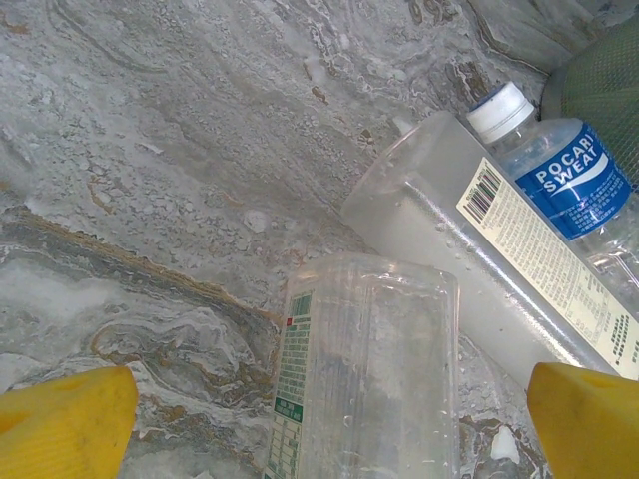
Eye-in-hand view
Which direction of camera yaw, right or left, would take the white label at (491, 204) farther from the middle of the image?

left

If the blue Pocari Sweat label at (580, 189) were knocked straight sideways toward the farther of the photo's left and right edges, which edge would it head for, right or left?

left

